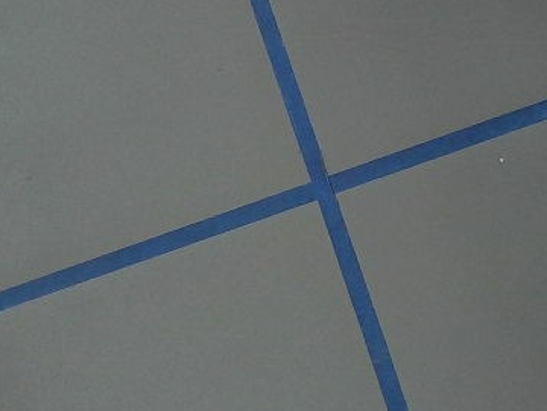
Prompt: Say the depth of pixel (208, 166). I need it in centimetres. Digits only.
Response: 38.4

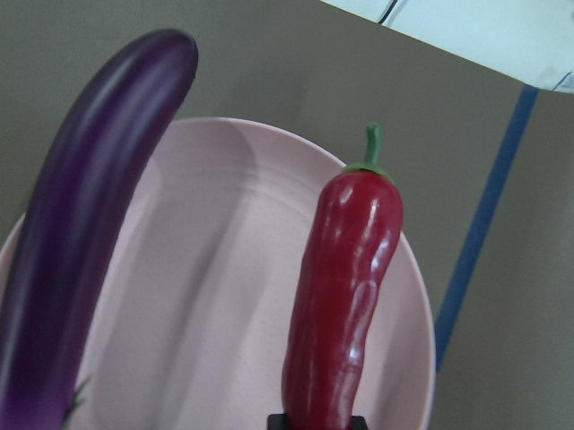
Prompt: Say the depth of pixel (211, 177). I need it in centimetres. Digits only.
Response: 25.0

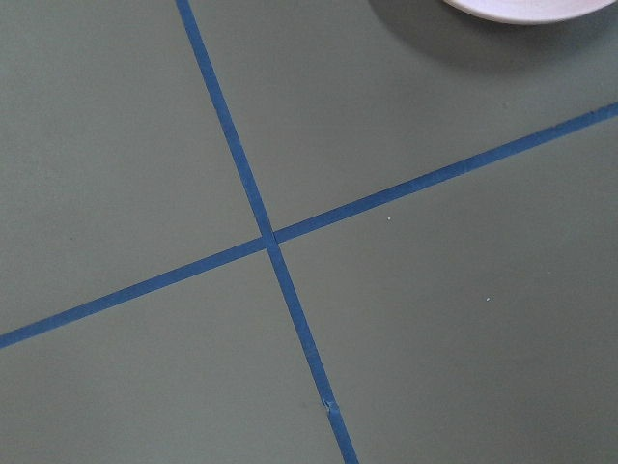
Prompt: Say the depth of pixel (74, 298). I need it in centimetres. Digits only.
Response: 36.1

